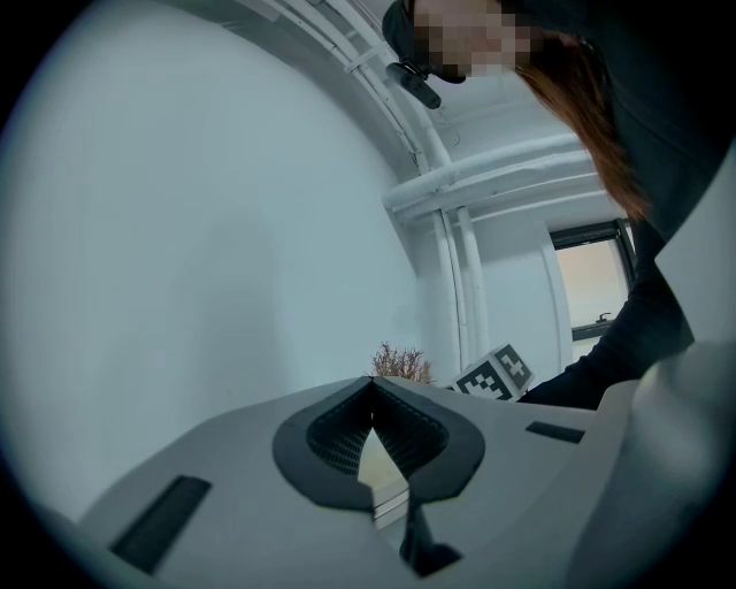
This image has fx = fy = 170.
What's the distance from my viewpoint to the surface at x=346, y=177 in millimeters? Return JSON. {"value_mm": 876}
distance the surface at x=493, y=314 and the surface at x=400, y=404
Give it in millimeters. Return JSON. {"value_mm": 1362}
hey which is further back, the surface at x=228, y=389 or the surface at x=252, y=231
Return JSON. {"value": "surface at x=252, y=231"}
